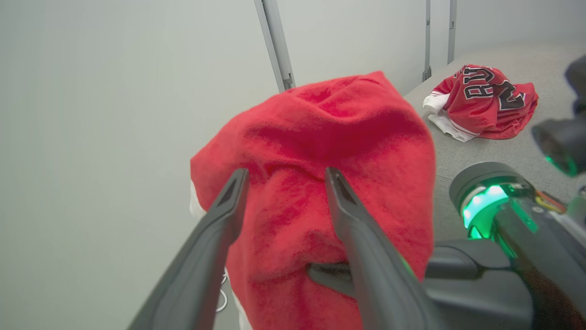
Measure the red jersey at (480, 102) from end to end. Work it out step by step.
True size ≈ 13.2 cm
Opposite edges: (464, 142), (494, 68)
Size in pixels = √((494 - 464)² + (142 - 68)²) = 80 px
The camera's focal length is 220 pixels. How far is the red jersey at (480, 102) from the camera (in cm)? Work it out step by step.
Depth = focal length × true size / size in pixels = 220 × 13.2 / 80 = 36.3 cm
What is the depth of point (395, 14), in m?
1.06
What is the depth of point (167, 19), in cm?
46.7
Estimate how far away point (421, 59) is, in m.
1.37
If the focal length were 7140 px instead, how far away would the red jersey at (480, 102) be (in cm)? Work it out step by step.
Depth = focal length × true size / size in pixels = 7140 × 13.2 / 80 = 1178.1 cm
